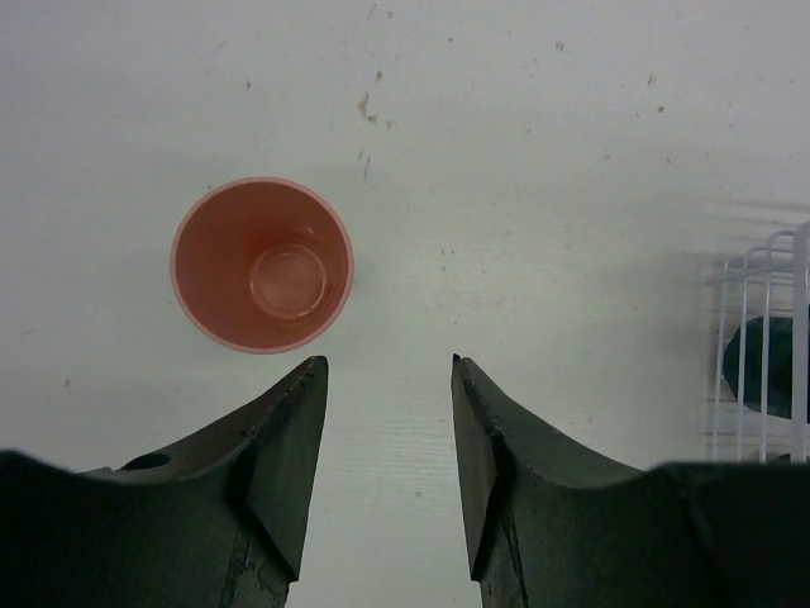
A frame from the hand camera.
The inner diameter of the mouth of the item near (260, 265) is 0.080 m.
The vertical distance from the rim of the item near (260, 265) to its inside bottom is 0.145 m.
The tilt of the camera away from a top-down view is 7 deg.
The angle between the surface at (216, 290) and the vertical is 2 deg.
